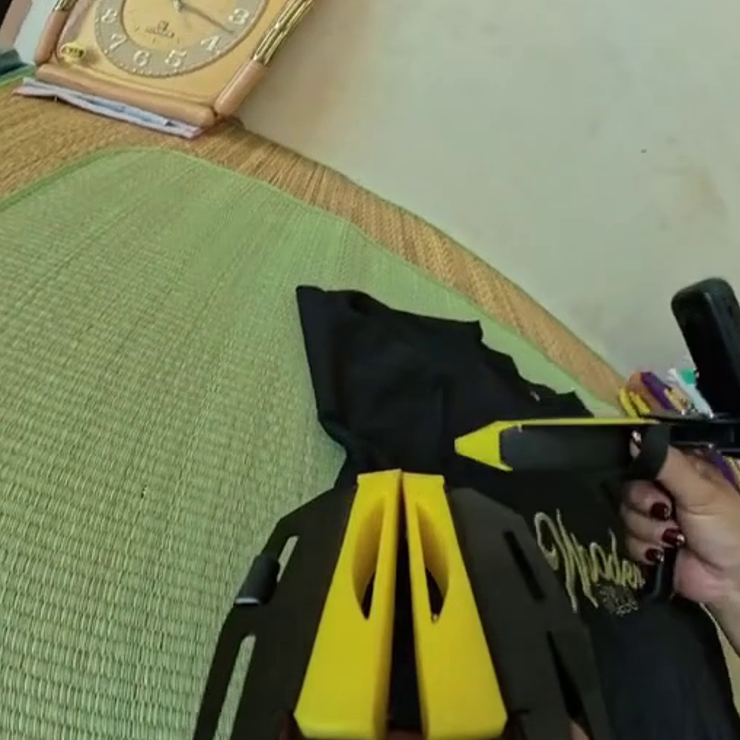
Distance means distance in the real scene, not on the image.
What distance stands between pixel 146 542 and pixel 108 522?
0.79 inches

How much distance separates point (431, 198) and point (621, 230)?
0.422 metres

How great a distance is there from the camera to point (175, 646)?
13.0cm

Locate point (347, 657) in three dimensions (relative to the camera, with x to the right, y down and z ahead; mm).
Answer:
(-5, 50, 60)

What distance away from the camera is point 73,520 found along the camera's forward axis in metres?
0.146

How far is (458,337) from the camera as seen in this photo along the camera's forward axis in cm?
45.9

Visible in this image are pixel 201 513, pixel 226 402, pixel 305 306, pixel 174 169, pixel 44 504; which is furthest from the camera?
pixel 174 169

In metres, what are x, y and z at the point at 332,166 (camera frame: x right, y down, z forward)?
(-0.069, -0.368, 0.719)

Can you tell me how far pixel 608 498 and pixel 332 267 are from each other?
425mm

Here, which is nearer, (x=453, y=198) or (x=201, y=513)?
(x=201, y=513)

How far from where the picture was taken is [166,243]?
12.89 inches

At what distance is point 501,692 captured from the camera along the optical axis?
2.03 inches

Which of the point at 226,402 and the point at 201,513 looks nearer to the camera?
the point at 201,513

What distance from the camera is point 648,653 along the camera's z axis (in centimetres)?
27.8

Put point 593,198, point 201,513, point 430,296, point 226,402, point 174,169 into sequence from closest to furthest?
point 201,513 < point 226,402 < point 174,169 < point 430,296 < point 593,198

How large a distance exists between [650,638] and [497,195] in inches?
30.36

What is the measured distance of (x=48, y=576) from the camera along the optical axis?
0.406ft

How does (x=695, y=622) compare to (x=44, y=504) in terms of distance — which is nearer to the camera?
(x=44, y=504)

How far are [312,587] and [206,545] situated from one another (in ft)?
0.396

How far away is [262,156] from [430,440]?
51.9cm

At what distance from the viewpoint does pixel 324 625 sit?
2.63 inches

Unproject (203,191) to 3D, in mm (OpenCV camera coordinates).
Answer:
(-178, -202, 424)

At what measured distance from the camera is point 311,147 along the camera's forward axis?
694mm
